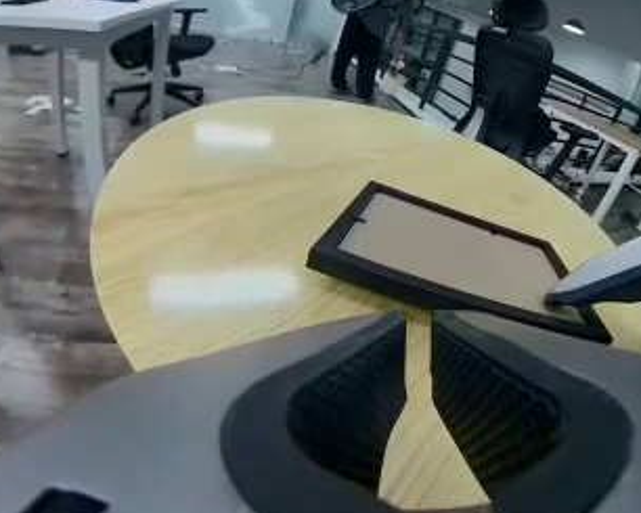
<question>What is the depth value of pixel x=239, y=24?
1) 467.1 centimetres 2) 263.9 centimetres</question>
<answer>1</answer>
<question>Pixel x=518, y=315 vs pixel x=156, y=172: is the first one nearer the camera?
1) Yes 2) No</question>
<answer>1</answer>
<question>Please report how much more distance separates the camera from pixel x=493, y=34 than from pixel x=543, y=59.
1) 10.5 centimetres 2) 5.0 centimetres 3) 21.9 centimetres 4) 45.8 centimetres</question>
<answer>3</answer>
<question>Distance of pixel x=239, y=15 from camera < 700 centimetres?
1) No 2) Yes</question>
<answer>2</answer>
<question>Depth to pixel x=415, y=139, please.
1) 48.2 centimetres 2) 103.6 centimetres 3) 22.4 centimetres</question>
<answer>1</answer>
